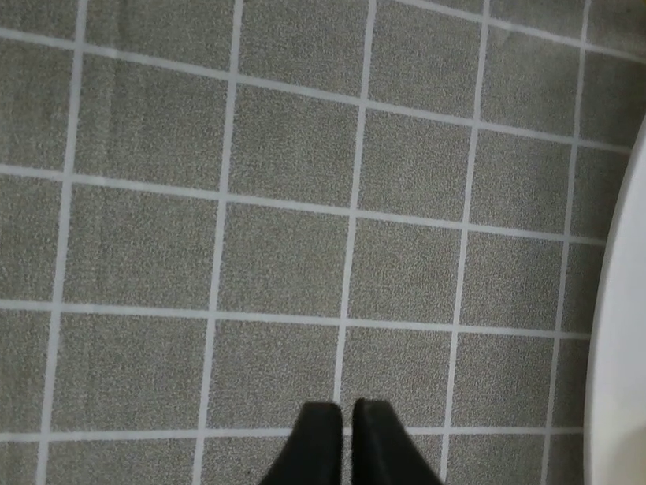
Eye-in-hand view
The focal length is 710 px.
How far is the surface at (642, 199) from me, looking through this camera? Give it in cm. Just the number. 29.6
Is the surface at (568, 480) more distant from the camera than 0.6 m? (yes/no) No
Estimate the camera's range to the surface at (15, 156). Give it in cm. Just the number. 21.4
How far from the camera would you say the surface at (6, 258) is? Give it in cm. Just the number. 21.3
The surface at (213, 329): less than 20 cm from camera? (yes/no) No
